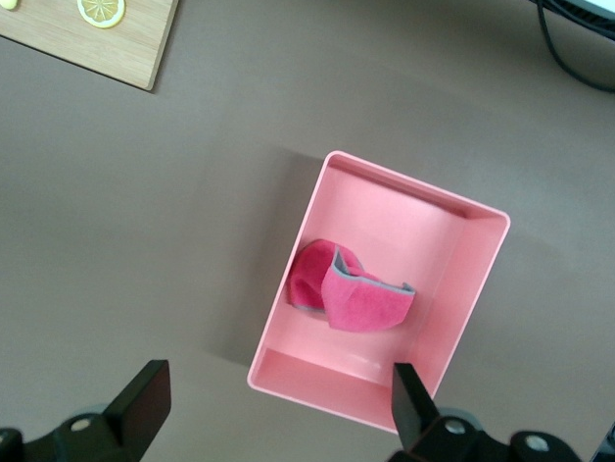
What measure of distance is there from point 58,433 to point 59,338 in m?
0.585

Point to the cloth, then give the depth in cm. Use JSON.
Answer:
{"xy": [352, 295], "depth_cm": 48.8}

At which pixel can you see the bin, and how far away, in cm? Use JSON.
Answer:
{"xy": [327, 374], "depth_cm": 57.3}

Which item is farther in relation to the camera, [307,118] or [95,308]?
[95,308]

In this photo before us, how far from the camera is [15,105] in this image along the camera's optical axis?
20.81 inches

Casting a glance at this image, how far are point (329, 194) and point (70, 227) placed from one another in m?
0.384

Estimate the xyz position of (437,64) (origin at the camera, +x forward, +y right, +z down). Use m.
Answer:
(0.526, 0.181, -0.232)

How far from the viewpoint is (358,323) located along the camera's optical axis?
0.506 m

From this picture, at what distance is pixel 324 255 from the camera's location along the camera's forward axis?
54.0 centimetres

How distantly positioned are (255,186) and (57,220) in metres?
0.295

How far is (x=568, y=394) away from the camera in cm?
60.3

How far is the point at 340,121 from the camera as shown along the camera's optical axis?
53.6cm

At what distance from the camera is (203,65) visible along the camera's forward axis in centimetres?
52.3

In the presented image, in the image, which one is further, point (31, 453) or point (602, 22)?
point (602, 22)

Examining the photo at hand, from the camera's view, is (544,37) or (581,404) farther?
(581,404)

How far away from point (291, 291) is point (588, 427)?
1.769ft

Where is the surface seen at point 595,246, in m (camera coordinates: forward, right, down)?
(0.566, 0.438, 0.024)

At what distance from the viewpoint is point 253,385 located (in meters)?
0.486

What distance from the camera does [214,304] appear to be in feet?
1.890
